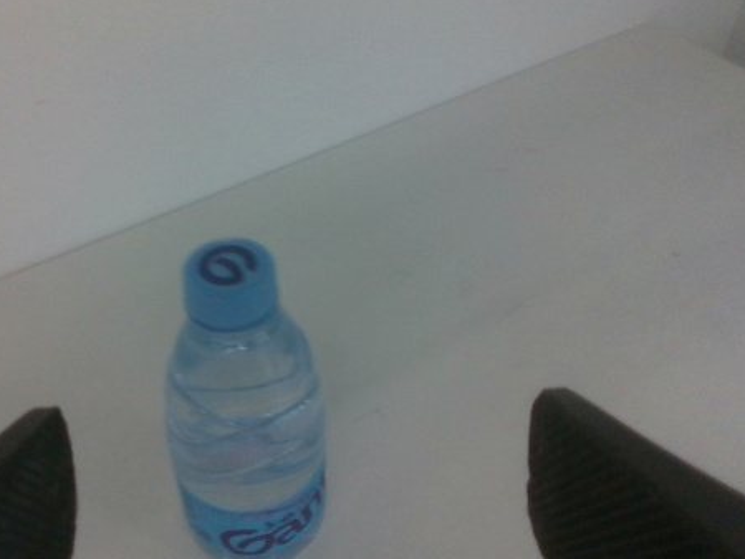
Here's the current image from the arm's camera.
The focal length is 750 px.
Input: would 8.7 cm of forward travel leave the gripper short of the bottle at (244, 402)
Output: yes
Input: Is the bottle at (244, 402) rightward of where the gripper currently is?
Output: no
